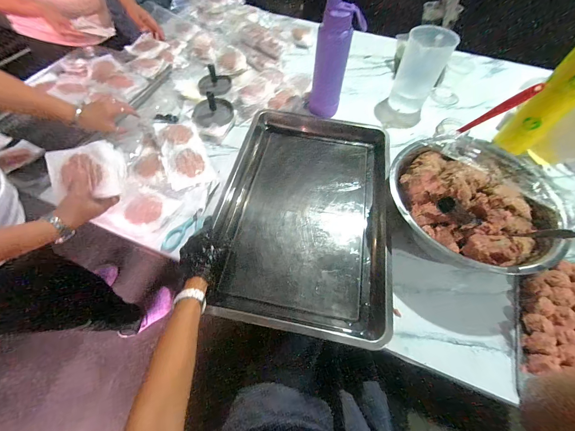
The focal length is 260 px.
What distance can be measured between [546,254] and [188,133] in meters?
0.842

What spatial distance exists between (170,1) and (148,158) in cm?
82.4

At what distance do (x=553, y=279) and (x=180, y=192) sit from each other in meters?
0.841

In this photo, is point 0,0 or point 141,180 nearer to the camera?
point 141,180

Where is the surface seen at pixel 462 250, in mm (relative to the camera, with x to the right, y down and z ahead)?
(377, 76, 554)

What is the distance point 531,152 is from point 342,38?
61.3 cm

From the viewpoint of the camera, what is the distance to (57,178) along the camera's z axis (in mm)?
491

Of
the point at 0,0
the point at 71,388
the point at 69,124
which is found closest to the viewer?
the point at 69,124

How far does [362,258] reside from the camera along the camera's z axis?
1.848ft

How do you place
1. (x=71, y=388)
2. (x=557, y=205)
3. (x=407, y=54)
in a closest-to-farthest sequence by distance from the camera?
(x=557, y=205) < (x=407, y=54) < (x=71, y=388)

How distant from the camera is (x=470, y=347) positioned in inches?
18.81

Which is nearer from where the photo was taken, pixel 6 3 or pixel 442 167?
pixel 442 167

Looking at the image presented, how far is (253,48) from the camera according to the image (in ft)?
2.993

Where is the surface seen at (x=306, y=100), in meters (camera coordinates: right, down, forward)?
(0.060, -0.361, 0.805)

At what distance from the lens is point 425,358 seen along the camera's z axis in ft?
1.541

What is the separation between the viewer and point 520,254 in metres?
0.484

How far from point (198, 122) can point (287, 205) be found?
37.1 centimetres

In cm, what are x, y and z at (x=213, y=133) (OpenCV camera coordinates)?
(-21.8, -24.0, 74.6)

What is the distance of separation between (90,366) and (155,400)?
1055 millimetres

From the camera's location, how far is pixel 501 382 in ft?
1.464

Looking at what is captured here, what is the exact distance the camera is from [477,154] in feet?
1.939

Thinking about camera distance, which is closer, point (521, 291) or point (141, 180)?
point (521, 291)

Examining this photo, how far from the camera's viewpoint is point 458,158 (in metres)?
0.596
